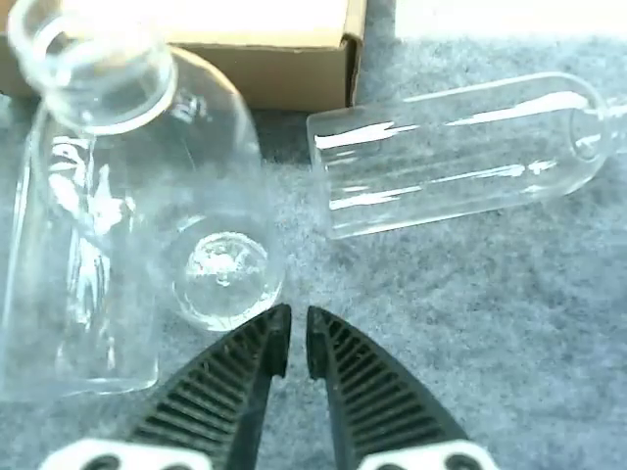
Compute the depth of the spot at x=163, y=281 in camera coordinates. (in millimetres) 161
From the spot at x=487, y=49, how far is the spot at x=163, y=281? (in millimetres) 161
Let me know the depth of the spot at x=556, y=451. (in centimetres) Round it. 14
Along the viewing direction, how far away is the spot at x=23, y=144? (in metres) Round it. 0.18
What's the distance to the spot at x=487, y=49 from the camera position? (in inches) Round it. 7
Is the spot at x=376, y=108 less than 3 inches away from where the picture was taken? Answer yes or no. no
